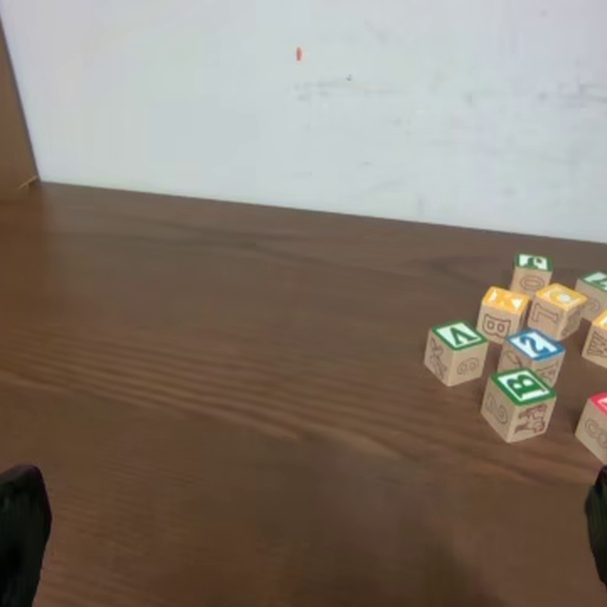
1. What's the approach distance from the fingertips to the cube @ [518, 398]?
19.1 cm.
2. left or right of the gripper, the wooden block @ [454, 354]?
Right.
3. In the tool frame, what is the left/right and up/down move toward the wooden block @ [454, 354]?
Right: 9.1 cm and down: 11.5 cm.
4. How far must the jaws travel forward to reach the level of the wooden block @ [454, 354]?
23.6 cm.
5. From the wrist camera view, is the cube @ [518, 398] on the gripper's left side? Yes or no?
No.
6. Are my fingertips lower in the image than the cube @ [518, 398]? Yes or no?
Yes.
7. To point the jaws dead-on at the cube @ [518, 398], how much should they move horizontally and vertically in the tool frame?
Right: 11.9 cm and down: 11.7 cm.
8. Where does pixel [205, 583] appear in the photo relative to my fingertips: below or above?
Below.
